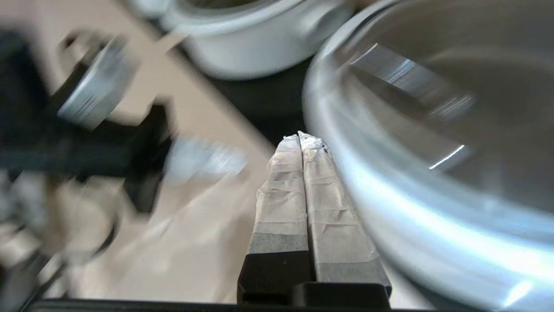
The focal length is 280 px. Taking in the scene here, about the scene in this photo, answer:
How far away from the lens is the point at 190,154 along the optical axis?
25.8 centimetres

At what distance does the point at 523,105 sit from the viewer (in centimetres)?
32.6

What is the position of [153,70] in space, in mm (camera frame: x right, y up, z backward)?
(-284, 198, -633)

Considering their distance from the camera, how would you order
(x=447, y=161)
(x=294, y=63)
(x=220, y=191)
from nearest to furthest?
(x=447, y=161), (x=220, y=191), (x=294, y=63)

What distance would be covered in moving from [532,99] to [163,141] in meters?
0.422

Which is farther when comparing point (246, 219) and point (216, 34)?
point (216, 34)

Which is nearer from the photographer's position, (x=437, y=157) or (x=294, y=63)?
(x=437, y=157)

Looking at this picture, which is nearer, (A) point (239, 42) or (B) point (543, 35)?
(B) point (543, 35)

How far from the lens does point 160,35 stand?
2.365ft

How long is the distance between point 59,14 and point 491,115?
4.300ft

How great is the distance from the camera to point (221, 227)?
0.356 meters

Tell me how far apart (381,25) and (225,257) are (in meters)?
0.341

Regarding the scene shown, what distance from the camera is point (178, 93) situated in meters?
0.554

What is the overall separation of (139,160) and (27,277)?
330 mm

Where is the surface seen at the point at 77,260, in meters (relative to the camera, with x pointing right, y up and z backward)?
(-0.283, -0.147, -0.388)

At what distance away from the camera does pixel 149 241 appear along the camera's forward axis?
37.5cm

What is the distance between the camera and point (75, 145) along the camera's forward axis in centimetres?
22.8

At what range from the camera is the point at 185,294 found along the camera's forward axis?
319 millimetres

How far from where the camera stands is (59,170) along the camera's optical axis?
225mm

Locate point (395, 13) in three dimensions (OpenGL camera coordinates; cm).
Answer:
(14.7, 17.8, -34.1)

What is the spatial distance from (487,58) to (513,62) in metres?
0.029

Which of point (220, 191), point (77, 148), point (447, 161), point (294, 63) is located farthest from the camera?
point (294, 63)

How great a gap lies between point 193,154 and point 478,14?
1.302 feet
